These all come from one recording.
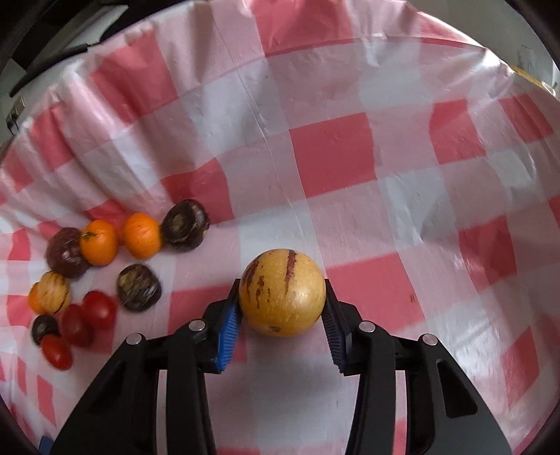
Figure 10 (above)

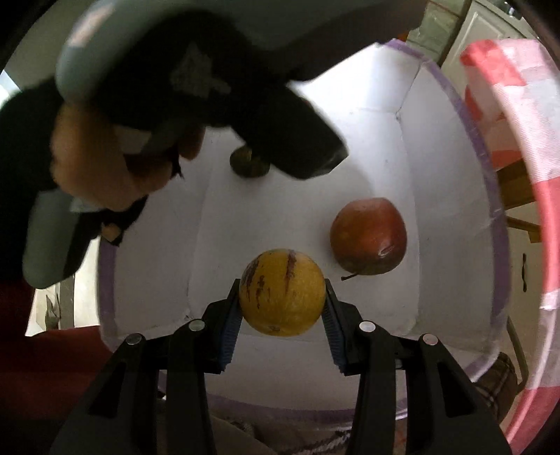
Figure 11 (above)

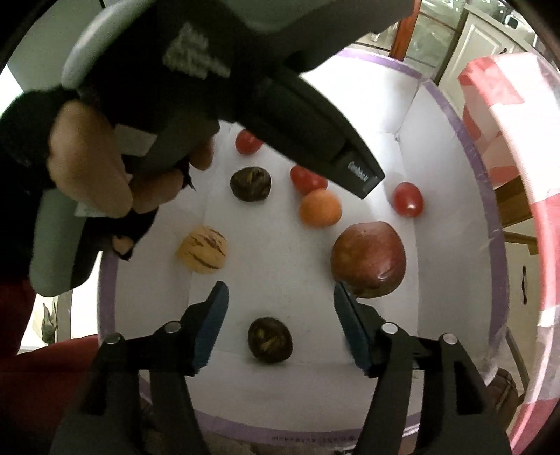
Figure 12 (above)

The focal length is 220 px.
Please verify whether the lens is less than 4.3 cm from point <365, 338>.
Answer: No.
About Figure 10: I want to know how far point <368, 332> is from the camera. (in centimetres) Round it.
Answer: Roughly 7 cm from the viewpoint.
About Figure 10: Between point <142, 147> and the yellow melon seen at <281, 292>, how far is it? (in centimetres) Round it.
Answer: Around 14 cm, point to point.
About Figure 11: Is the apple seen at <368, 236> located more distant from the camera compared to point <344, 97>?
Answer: No.
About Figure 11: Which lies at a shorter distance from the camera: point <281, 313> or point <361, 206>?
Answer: Closer: point <281, 313>
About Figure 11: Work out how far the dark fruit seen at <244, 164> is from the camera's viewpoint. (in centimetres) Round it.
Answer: It's about 20 cm away.
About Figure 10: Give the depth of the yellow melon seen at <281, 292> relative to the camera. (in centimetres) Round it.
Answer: The depth is 9 cm.
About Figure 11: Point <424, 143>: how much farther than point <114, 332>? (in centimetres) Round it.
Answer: 9 cm more distance.
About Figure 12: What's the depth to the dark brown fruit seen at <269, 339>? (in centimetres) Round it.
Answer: The camera is 15 cm from the dark brown fruit seen at <269, 339>.
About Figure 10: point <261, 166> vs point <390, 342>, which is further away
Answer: My answer is point <261, 166>.
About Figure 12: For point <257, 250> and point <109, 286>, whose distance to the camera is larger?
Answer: Point <257, 250> is the more distant one.
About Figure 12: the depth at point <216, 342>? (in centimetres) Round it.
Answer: Depth: 18 cm.
